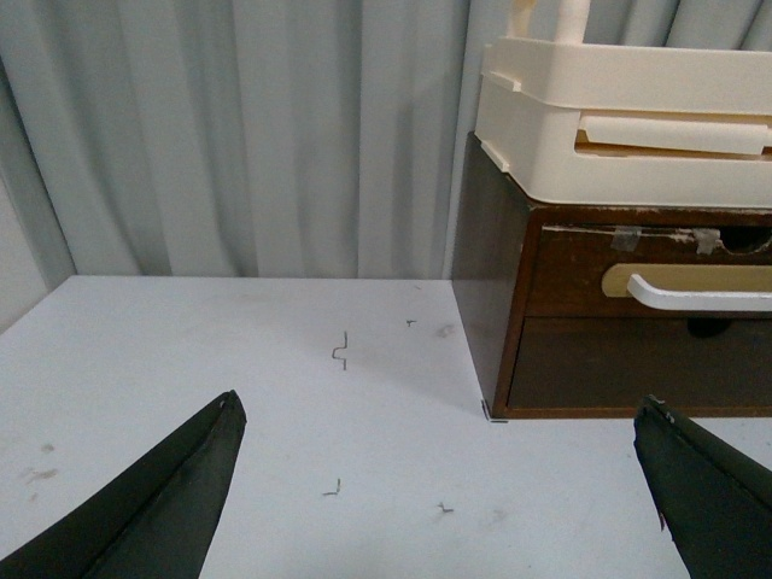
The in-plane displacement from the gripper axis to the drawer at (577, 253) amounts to 5.5 inches right and 3.4 inches down.
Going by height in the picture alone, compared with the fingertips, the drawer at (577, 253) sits higher.
